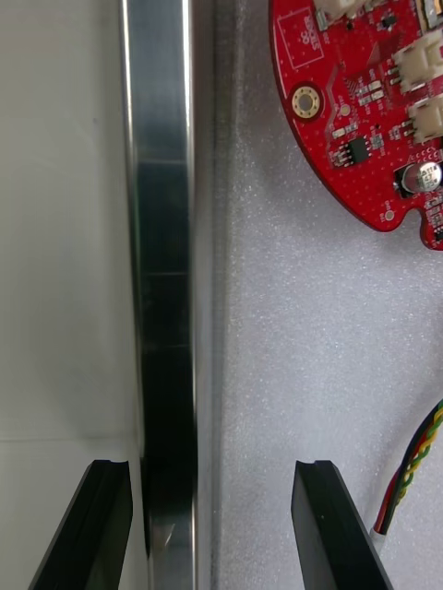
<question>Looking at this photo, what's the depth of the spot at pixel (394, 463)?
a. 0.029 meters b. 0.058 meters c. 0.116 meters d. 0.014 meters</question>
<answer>c</answer>
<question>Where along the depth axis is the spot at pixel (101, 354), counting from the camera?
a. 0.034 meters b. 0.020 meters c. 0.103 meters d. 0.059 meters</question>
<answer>c</answer>
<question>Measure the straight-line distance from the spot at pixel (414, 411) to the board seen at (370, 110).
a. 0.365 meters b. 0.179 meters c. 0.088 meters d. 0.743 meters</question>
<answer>c</answer>
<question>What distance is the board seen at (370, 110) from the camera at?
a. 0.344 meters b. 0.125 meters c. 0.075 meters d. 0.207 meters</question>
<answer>c</answer>
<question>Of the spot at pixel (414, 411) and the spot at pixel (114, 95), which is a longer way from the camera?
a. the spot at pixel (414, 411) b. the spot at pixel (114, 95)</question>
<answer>a</answer>
